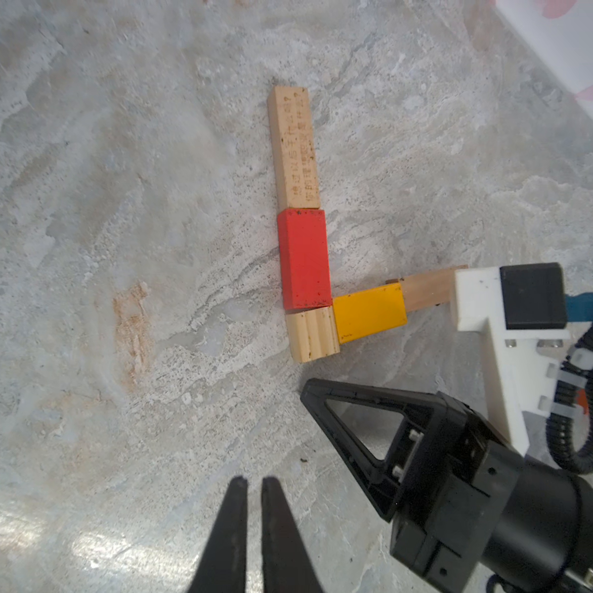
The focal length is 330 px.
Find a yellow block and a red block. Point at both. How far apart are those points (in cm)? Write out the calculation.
Yellow block: at (369, 312), depth ≈ 23.0 cm
Red block: at (304, 245), depth ≈ 21.2 cm
Gap across the image ≈ 6.3 cm
Depth gap = 23.0 - 21.2 = 1.8 cm
Distance = √(gap across the image² + depth gap²) = √(6.3² + 1.8²) = 6.6 cm
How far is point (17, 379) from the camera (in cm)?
16.7
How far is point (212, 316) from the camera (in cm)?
20.4
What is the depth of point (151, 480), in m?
0.187
